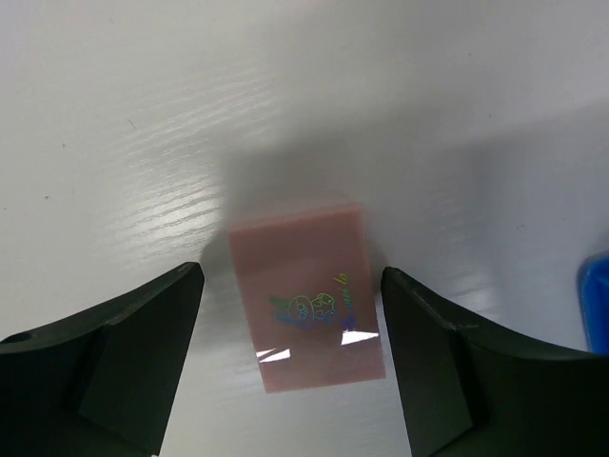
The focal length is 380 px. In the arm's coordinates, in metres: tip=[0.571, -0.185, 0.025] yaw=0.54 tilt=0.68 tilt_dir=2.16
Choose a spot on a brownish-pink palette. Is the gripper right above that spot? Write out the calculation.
Brownish-pink palette: pixel (301, 264)
Where the gripper would land: (289, 273)
Error right in the picture ≈ 0.005 m
Error up in the picture ≈ 0.009 m
Picture right, in the arm's axes = (cos(yaw), sin(yaw)) = (cos(0.54), sin(0.54)) = (0.858, 0.514)
Picture up, in the arm's axes = (-sin(yaw), cos(yaw)) = (-0.514, 0.858)
Move = error right * picture right + error up * picture up = 0.005 * (0.858, 0.514) + 0.009 * (-0.514, 0.858) = (0.000, 0.010) m
Target = tip + move = (0.571, -0.185) + (0.000, 0.010) = (0.571, -0.175) m
Distance to move = sqrt(0.000^2 + 0.010^2) = 0.010 m
Lined up (within 0.02 m)? 0.010 < 0.02, so yes
